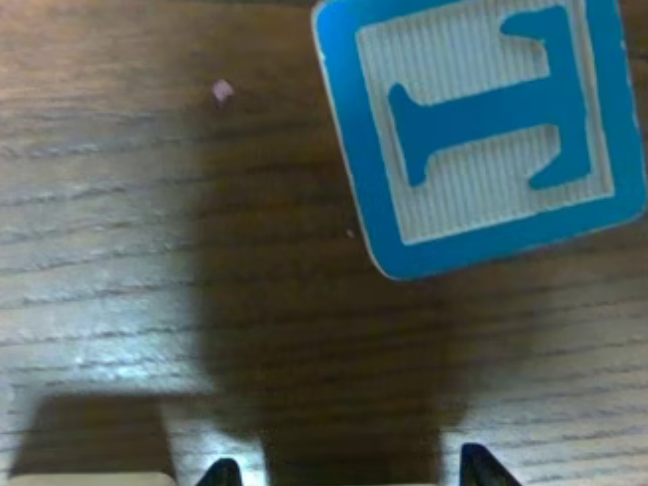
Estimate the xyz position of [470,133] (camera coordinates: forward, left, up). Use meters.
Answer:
(0.067, -0.015, 0.011)

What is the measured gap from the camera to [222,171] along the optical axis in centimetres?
9.8

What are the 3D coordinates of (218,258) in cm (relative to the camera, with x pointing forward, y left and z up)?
(10.1, 1.6, -0.3)

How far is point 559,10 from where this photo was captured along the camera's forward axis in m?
0.06

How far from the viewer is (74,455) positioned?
107mm

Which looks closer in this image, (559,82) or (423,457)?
(559,82)

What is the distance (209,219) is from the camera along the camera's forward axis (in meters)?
0.10

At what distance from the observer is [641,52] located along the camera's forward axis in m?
0.09

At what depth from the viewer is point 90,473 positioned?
0.11m

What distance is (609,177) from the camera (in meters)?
0.07

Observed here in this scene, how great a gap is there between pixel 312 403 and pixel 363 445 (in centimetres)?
1.1

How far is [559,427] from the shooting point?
0.10 metres

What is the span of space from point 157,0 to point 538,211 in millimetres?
62

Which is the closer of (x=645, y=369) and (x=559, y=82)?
(x=559, y=82)

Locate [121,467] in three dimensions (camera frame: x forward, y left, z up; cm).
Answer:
(10.7, 3.4, -3.8)

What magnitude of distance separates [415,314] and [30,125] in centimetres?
6.5

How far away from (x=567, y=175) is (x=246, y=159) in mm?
49

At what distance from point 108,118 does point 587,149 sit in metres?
0.07

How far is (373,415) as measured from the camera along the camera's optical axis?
105mm

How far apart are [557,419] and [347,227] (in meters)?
0.05
